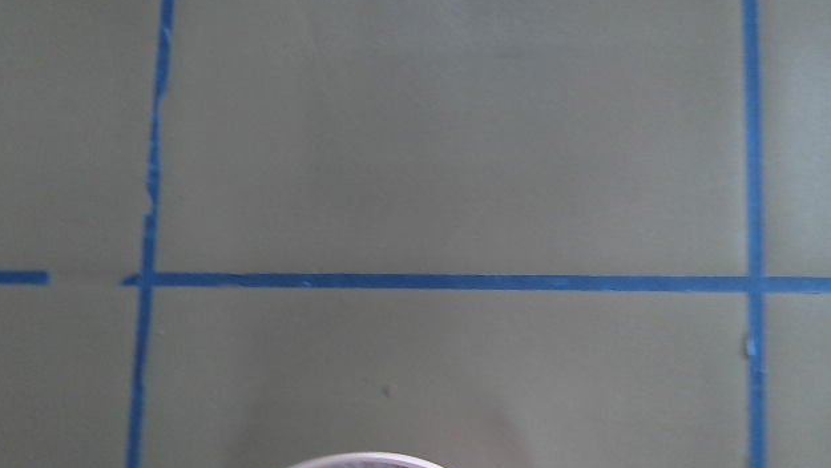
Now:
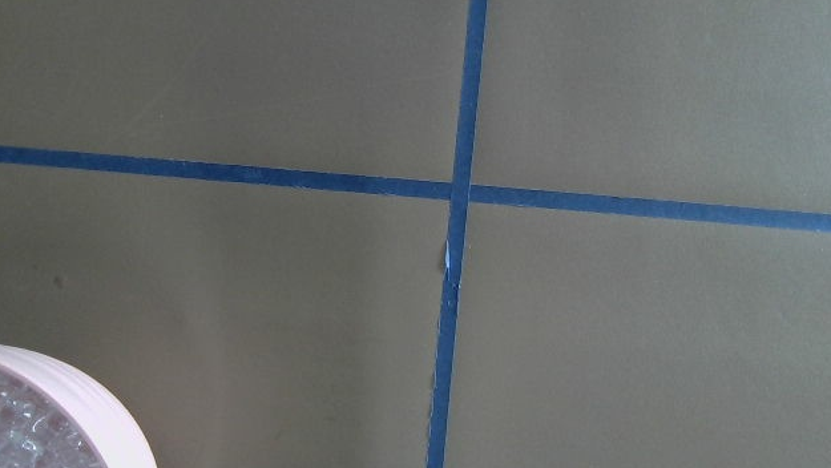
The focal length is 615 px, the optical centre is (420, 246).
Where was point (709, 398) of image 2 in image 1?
out of view
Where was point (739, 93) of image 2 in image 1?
out of view
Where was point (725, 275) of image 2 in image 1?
out of view
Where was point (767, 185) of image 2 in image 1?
out of view
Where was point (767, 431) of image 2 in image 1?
out of view
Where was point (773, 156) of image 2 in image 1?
out of view
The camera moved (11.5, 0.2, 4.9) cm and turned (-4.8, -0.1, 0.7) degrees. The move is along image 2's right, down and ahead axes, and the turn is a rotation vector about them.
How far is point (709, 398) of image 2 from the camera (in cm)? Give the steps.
In image 1: out of view, so can't triangulate
Depth by eye: about 35.8 cm
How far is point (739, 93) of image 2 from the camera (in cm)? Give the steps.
In image 1: out of view, so can't triangulate
Depth by eye: about 35.1 cm
